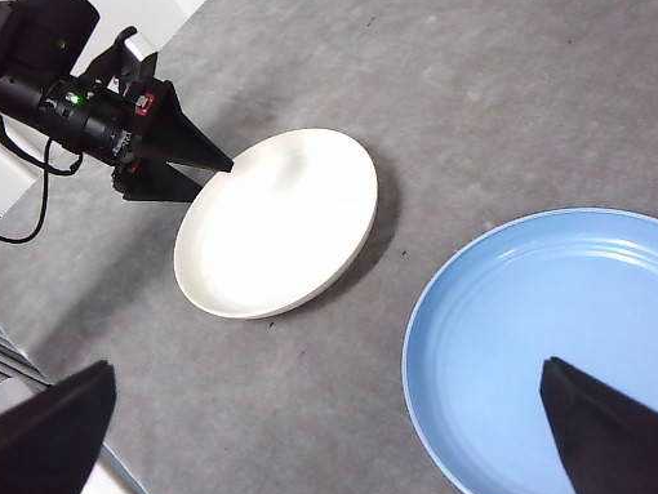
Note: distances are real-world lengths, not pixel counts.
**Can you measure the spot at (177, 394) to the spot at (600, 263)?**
32.8cm

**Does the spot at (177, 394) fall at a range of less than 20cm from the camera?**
no

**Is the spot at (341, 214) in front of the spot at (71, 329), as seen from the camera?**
yes

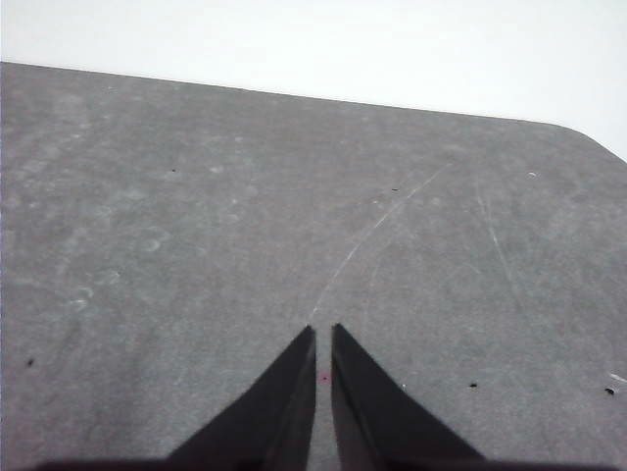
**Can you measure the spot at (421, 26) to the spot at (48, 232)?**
54.5cm

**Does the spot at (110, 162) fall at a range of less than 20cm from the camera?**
no

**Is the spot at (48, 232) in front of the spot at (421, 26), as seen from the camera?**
yes

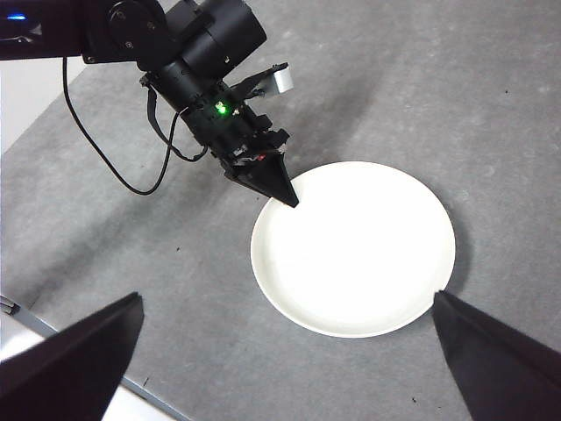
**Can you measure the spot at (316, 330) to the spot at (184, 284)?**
17.7cm

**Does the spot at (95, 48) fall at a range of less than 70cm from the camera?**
yes

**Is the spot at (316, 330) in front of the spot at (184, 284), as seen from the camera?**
yes

